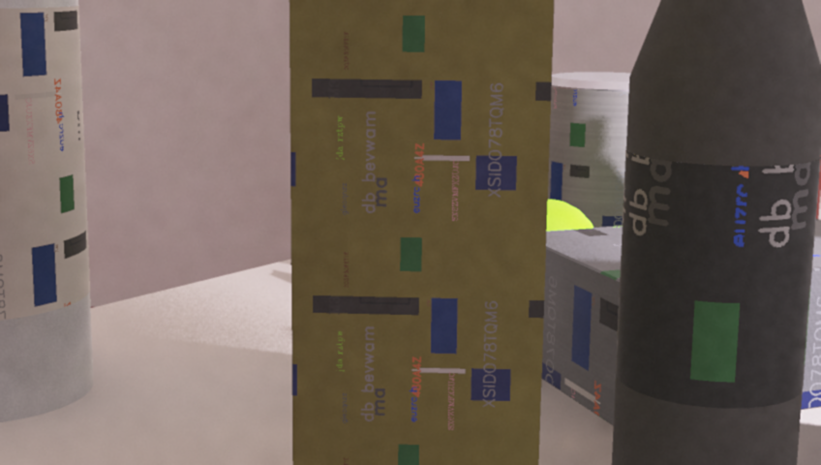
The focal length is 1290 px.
Depth-wise, the point at [117, 24] or the point at [373, 382]: which comes first? -> the point at [373, 382]
How far into the scene is the point at [106, 353], counting from the camera? [inches] -> ~22.7 inches
At what distance from the camera does the point at [748, 188] appear? [inches] -> ~15.0 inches
I need the actual distance from the point at [122, 284] to the point at [117, 24], not the on-screen one. [inches] -> ~32.7 inches
Let me know the depth of the point at [234, 139]. [inches] -> ~157.2 inches
Estimate how far the point at [373, 382] lies from the point at [234, 139] in the physical scene. [inches] -> ~145.6 inches
What's the depth to the point at [703, 423]? [inches] -> ~15.6 inches
